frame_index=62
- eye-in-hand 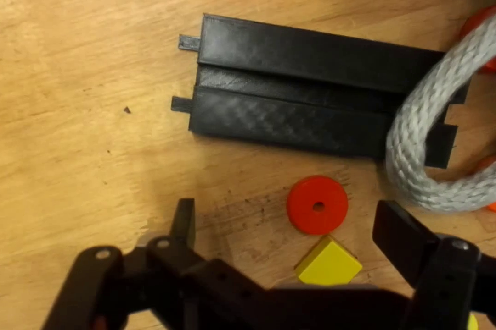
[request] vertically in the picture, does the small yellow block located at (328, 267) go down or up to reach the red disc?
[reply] up
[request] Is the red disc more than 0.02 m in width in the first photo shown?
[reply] yes
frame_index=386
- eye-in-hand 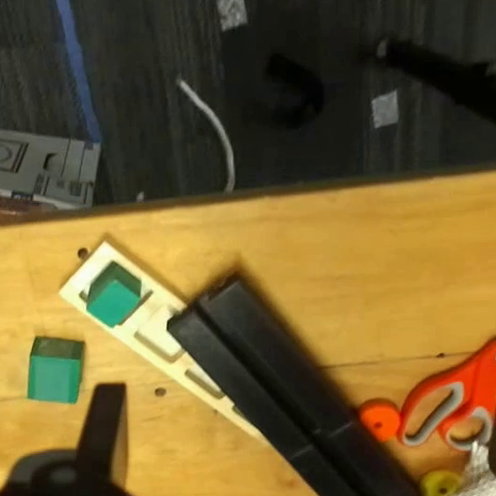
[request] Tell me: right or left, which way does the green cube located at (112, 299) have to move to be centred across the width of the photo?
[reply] right
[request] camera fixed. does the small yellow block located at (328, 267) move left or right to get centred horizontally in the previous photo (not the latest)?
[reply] left
